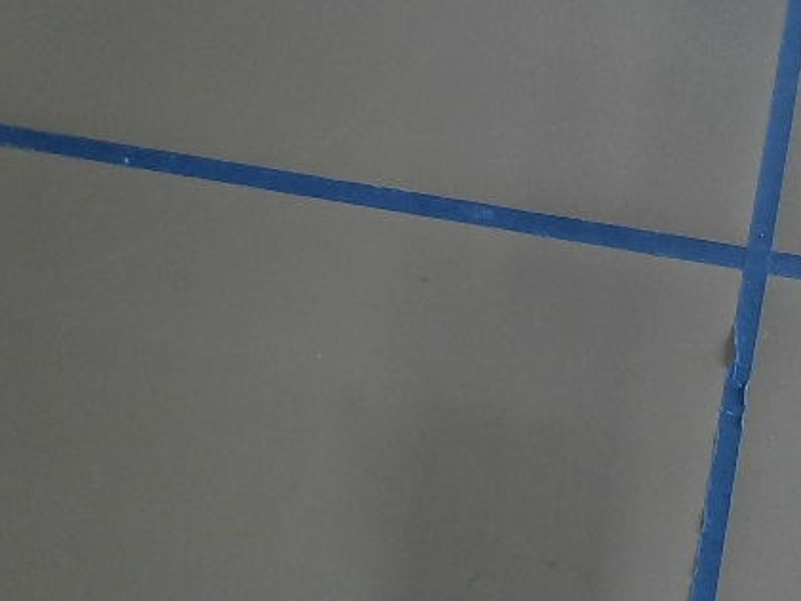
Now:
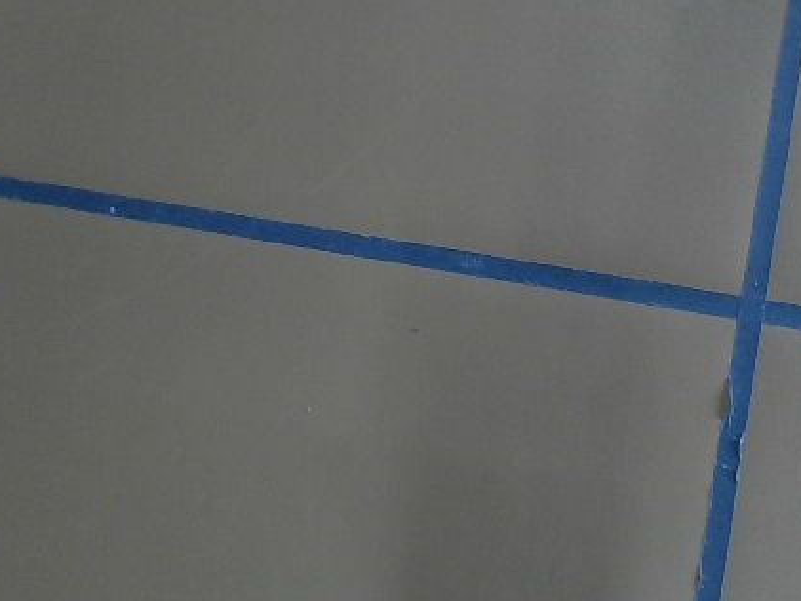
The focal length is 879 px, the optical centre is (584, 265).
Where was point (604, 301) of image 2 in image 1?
[612, 251]
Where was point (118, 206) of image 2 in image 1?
[132, 156]
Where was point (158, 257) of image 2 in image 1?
[171, 206]
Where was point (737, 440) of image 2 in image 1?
[742, 387]
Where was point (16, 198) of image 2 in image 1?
[30, 148]
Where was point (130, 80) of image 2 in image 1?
[144, 33]
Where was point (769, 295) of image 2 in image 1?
[775, 246]
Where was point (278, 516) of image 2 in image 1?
[289, 460]
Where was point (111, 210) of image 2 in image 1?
[124, 160]
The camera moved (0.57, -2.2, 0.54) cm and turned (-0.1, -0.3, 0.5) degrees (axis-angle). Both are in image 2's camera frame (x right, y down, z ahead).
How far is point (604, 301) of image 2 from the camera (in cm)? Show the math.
Same point in image 1: (612, 251)
Lens distortion: small
With the camera's turn undone = (612, 251) rotated by (0.1, 0.3, -0.5) degrees = (616, 249)
Parallax in y = 249 − 301 = -52 px
Pixels from centre = 249 − 265 = -16 px
Depth = (focal length × move down − pixels from centre × move ahead) / parallax = (879 × (-2.2) − (-16) × 0.54) / (-52) = (-1933.8 − (-8.64)) / (-52) = -1925.16 / (-52) = 37.0 cm
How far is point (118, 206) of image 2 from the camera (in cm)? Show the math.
Same point in image 1: (132, 156)
Lens distortion: small
With the camera's turn undone = (132, 156) rotated by (0.1, 0.3, -0.5) degrees = (137, 159)
Parallax in y = 159 − 206 = -47 px
Pixels from centre = 159 − 265 = -106 px
Depth = (focal length × move down − pixels from centre × move ahead) / parallax = (879 × (-2.2) − (-106) × 0.54) / (-47) = (-1933.8 − (-57.24)) / (-47) = -1876.56 / (-47) = 39.9 cm
